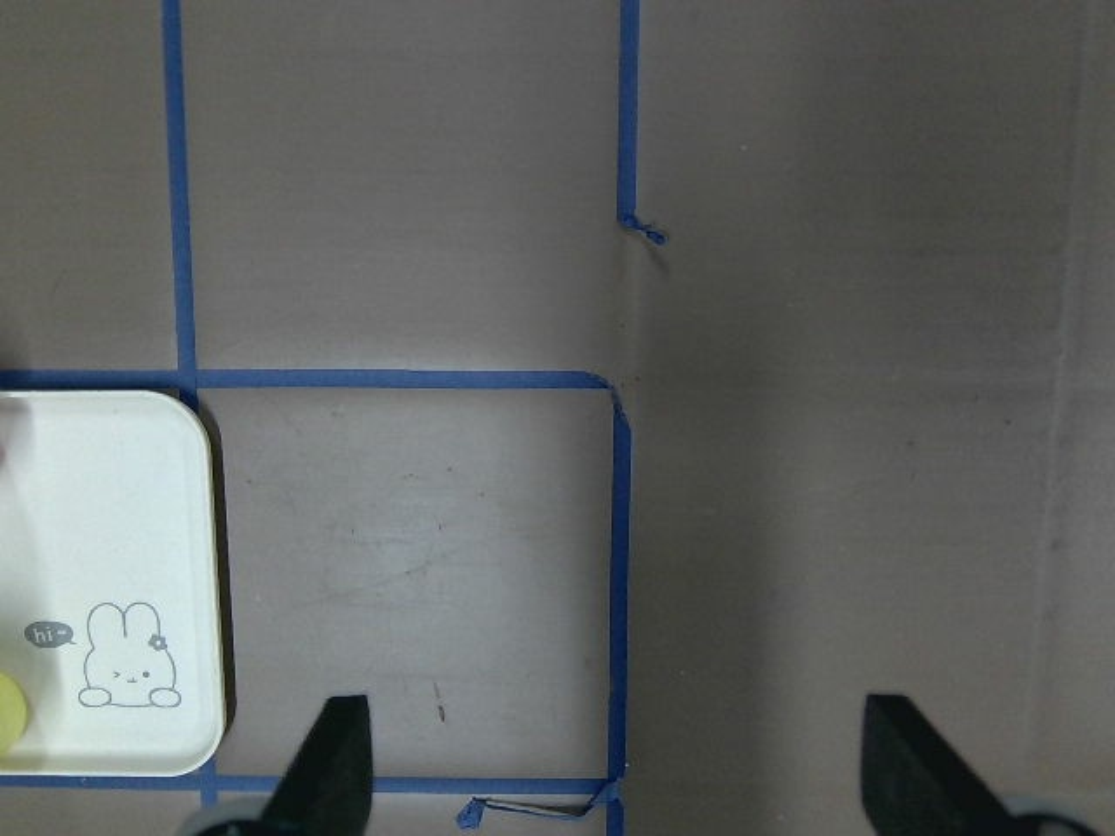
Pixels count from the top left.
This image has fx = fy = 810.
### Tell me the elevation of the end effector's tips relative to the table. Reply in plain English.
The tool tip's height over the table is 29.3 centimetres.

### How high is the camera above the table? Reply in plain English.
The camera is 44.5 centimetres above the table.

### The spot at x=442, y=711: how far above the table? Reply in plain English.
Measured up from the table, the spot at x=442, y=711 is at 0.0 centimetres.

